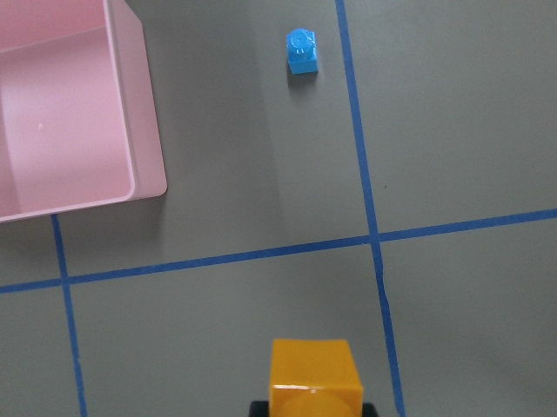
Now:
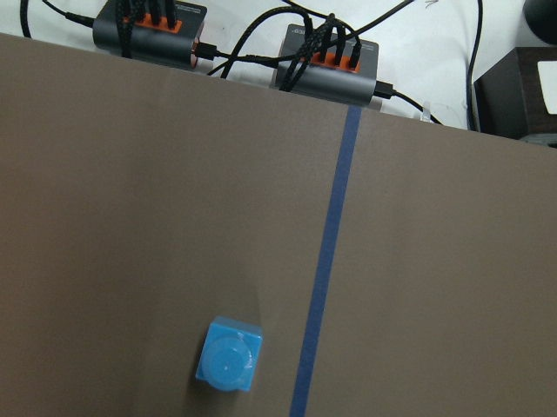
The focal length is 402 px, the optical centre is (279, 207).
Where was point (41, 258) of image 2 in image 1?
[190, 57]
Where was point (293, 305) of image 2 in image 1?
[329, 27]
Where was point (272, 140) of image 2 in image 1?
out of view
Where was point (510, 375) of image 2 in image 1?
[471, 15]
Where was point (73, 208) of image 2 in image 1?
[195, 26]
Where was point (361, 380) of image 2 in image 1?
[381, 51]
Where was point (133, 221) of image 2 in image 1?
[228, 20]
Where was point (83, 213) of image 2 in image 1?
[201, 26]
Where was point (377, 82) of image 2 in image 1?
out of view
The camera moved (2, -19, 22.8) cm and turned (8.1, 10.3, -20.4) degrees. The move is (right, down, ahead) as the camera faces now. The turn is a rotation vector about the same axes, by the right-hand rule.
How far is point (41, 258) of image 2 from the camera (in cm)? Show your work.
Same point in image 1: (190, 57)
Lens distortion: small
With the camera's turn undone = (190, 57) rotated by (-8.1, -10.3, 20.4) degrees = (167, 79)
Shift in y = 79 - 258 = -179 px
Pixels from centre = 79 - 207 = -128 px
Depth = (focal length * move down - pixels from centre * move ahead) / shift = (402 * (-19) - (-128) * 22.8) / (-179) = (-7638 - (-2918.4)) / (-179) = -4719.6 / (-179) = 26.4 cm
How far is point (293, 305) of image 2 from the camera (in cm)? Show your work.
Same point in image 1: (329, 27)
Lens distortion: small
With the camera's turn undone = (329, 27) rotated by (-8.1, -10.3, 20.4) degrees = (303, 107)
Shift in y = 107 - 305 = -198 px
Pixels from centre = 107 - 207 = -100 px
Depth = (focal length * move down - pixels from centre * move ahead) / shift = (402 * (-19) - (-100) * 22.8) / (-198) = (-7638 - (-2280)) / (-198) = -5358 / (-198) = 27.1 cm
